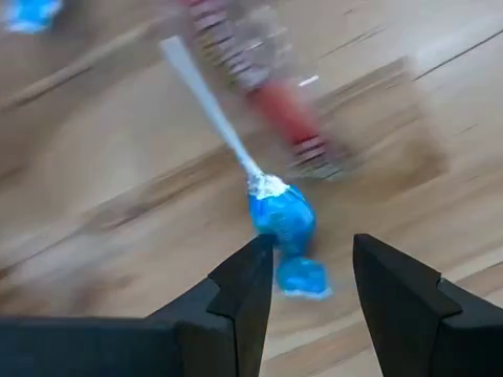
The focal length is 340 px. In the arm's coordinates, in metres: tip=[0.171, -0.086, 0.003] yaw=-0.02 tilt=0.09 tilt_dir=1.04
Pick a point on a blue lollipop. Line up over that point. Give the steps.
Blue lollipop: at (284, 218)
Going straight down, the gripper lands at: (315, 239)
Gap right in the image: about -0.010 m
Gap up in the image: about 0.009 m
Image right, in the arm's axes = (cos(yaw), sin(yaw)) = (cos(-0.02), sin(-0.02)) = (1.000, -0.020)
Image up, in the arm's axes = (-sin(yaw), cos(yaw)) = (0.020, 1.000)
Move = gap right * image right + gap up * image up = -0.010 * (1.000, -0.020) + 0.009 * (0.020, 1.000) = (-0.010, 0.009) m
Target = tip + move = (0.171, -0.086) + (-0.010, 0.009) = (0.161, -0.077) m
Length of the move = sqrt((-0.010)^2 + 0.009^2) = 0.013 m
Lined up before the move (within 0.02 m)? 0.013 < 0.02, so yes
